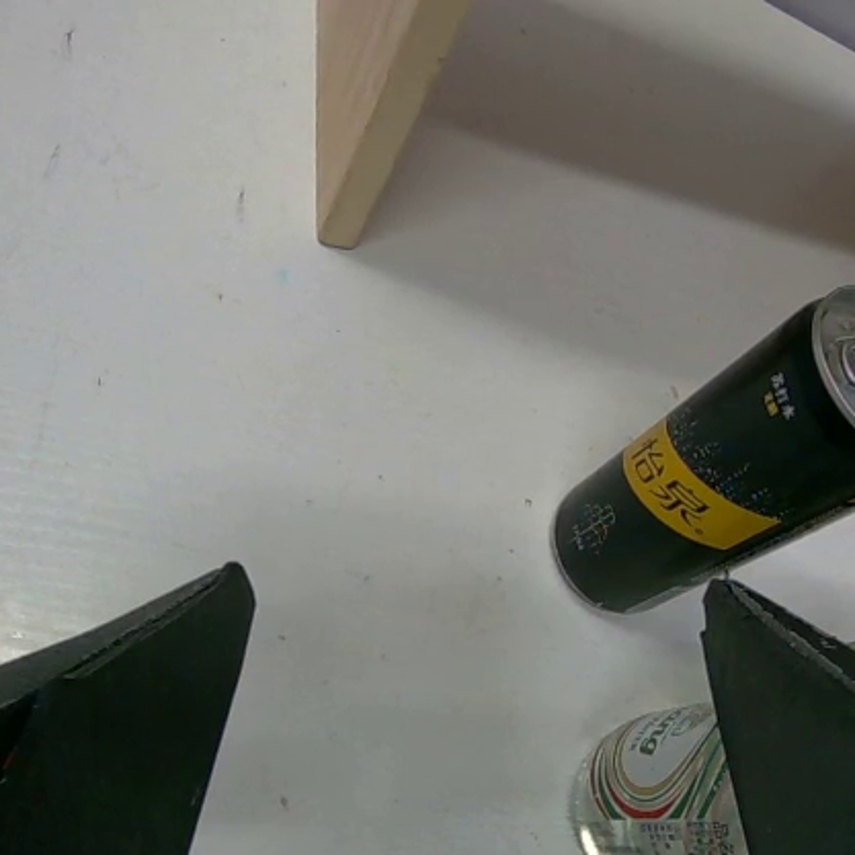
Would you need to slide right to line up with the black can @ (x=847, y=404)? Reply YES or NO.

YES.

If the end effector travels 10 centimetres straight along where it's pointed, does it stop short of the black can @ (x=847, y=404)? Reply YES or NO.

NO.

